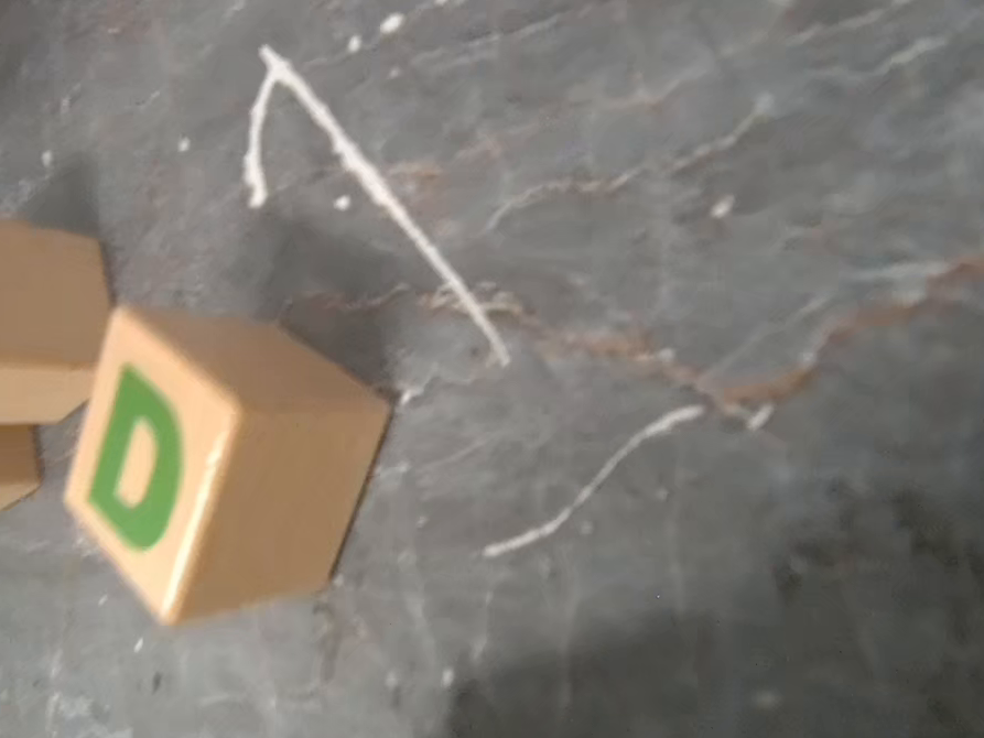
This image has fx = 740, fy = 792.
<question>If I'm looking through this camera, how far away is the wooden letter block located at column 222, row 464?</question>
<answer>~3.4 inches</answer>
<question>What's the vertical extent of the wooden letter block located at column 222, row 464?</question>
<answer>~1.2 inches</answer>
